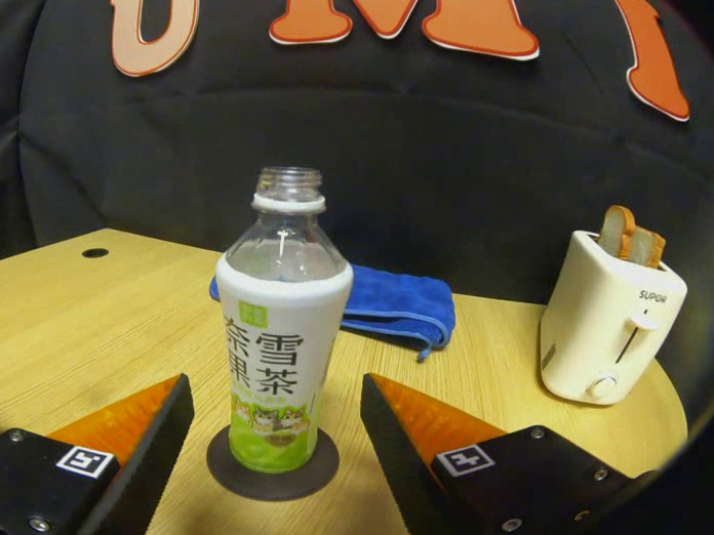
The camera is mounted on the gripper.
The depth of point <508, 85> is 0.31 meters.
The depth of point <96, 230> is 0.58 meters.
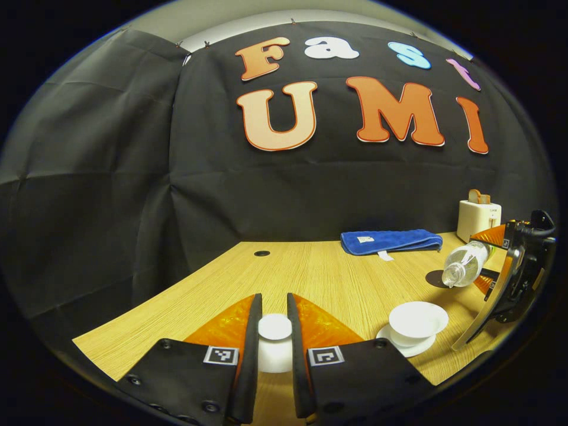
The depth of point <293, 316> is 0.11 meters.
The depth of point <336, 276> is 0.45 meters.
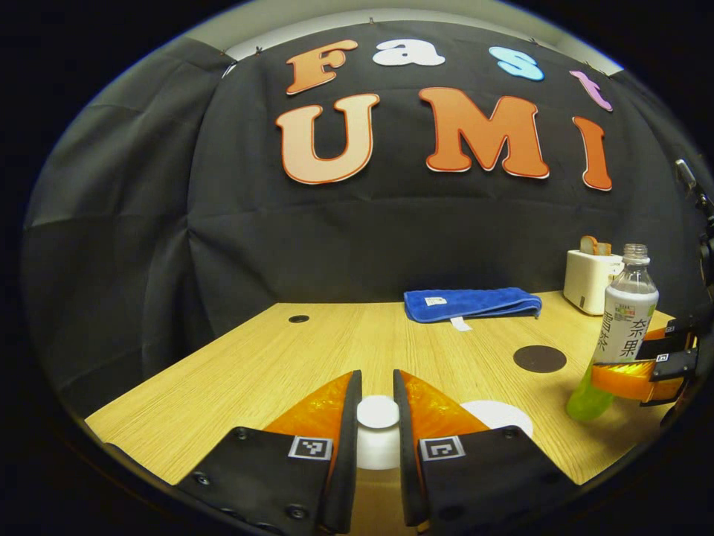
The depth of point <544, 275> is 0.56 meters.
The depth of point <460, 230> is 0.60 meters.
